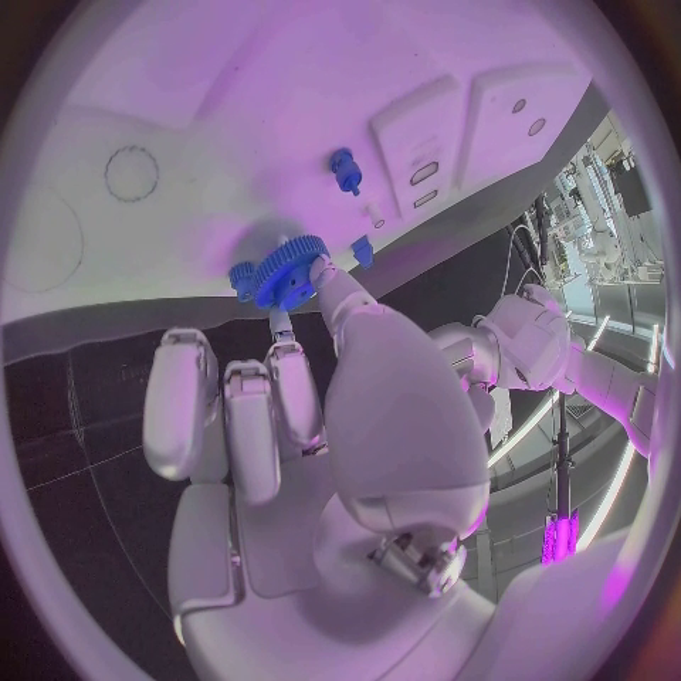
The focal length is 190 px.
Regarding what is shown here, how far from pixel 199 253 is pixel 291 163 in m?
0.076

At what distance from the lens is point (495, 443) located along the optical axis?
2.886 ft

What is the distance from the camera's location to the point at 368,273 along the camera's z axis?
0.335 m

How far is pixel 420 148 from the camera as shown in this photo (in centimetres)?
9.1

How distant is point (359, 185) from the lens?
119 mm

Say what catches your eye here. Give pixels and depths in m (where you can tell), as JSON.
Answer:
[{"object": "gear", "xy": [284, 268]}, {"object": "board", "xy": [213, 101]}, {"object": "blue peg", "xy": [341, 169], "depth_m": 0.089}]

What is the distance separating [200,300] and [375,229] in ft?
0.611

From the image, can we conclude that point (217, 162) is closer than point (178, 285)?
Yes

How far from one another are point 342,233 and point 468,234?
1.255 ft

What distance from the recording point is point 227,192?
0.257 ft

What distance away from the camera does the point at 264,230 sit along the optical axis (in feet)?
0.397

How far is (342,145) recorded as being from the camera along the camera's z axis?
0.084 m

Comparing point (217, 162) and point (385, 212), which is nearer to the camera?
point (217, 162)

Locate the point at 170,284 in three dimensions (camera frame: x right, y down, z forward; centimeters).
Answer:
(-12.3, -3.3, 11.0)

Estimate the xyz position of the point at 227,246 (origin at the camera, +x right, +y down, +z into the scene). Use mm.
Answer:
(-74, -52, 115)

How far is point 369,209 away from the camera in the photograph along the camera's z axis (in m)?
0.146
